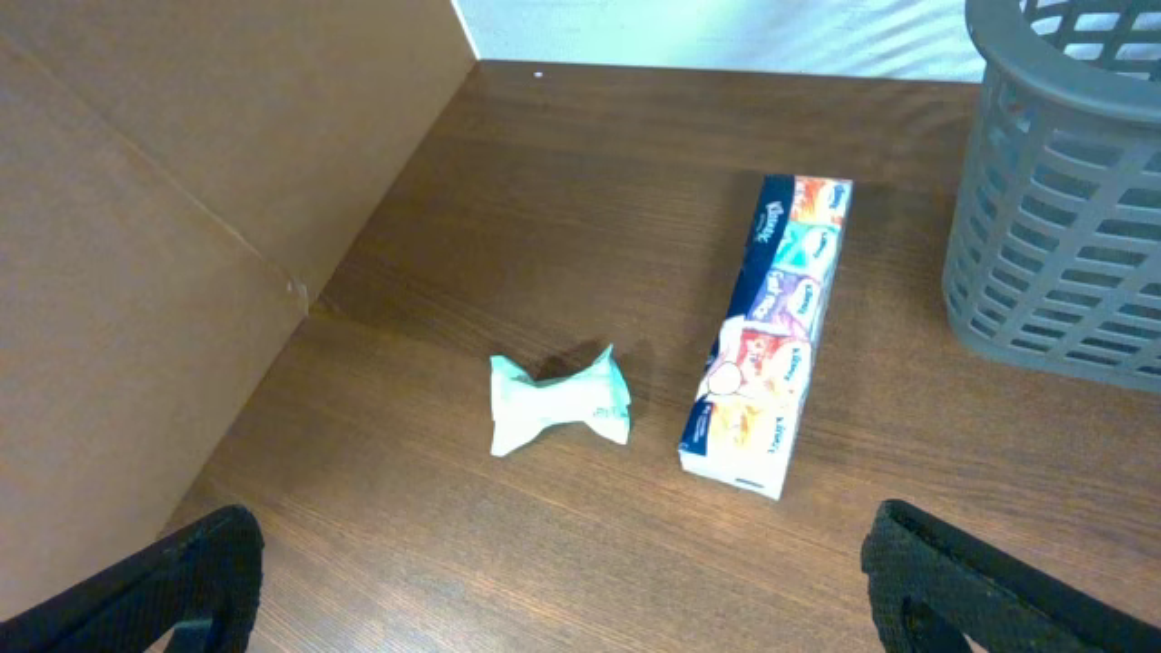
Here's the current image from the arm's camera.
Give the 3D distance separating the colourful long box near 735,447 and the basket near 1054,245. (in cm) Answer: 21.3 centimetres
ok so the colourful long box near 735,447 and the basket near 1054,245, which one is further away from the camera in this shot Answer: the colourful long box
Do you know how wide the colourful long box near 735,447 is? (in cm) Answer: 6.6 centimetres
